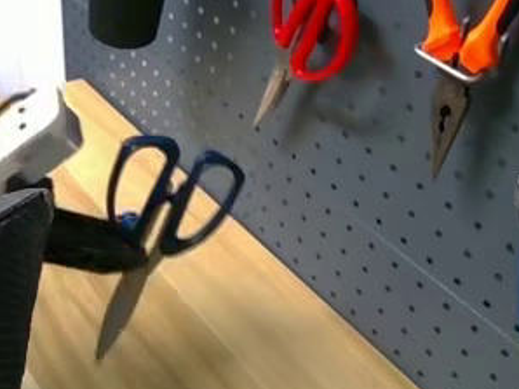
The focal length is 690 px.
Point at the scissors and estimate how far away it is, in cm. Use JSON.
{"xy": [300, 32], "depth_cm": 46.6}
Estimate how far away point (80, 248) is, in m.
0.43
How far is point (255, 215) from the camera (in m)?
0.66
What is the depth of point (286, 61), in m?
0.52
